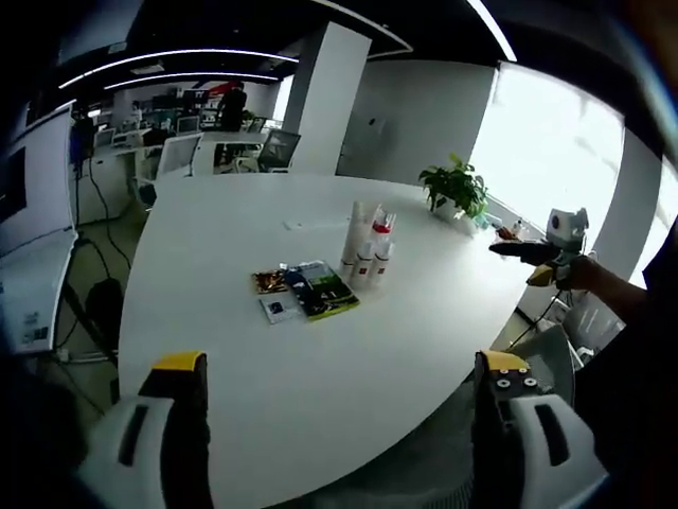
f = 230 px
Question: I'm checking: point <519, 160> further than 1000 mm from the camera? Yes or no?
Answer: yes

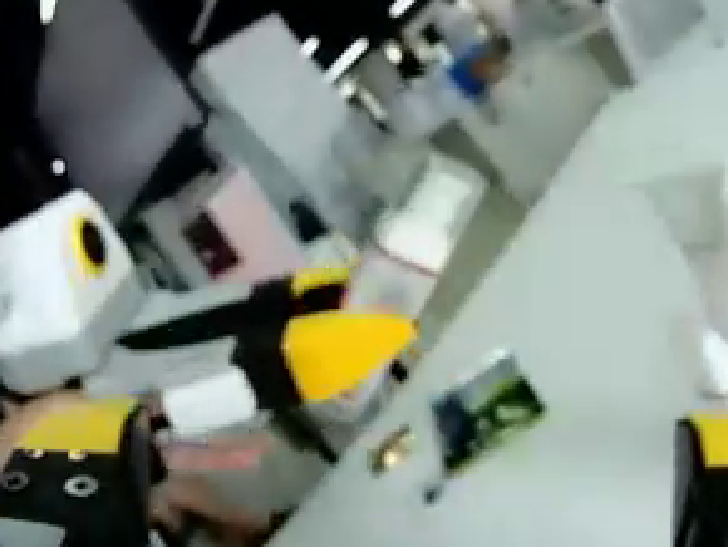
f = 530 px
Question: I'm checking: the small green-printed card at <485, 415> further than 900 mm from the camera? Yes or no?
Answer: no

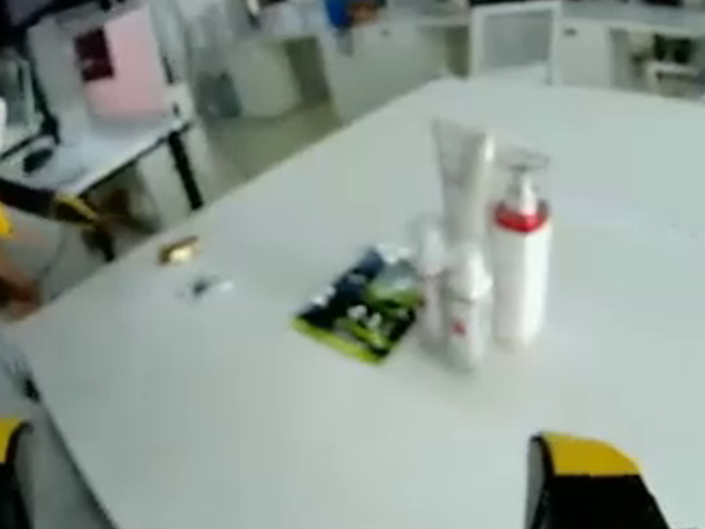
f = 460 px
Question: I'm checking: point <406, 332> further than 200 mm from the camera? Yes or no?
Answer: yes

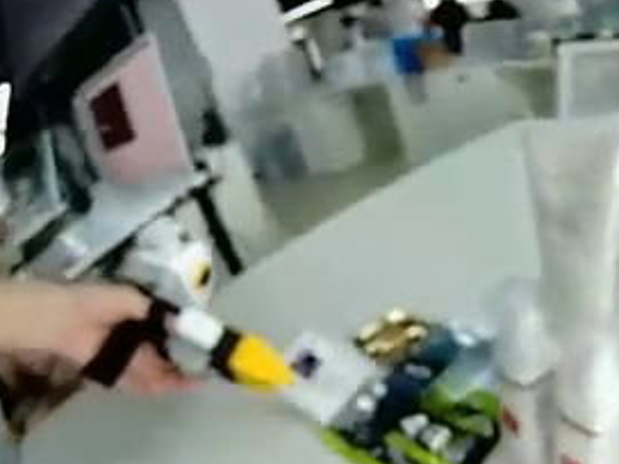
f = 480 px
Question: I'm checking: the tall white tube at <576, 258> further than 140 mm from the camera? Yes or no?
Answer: yes

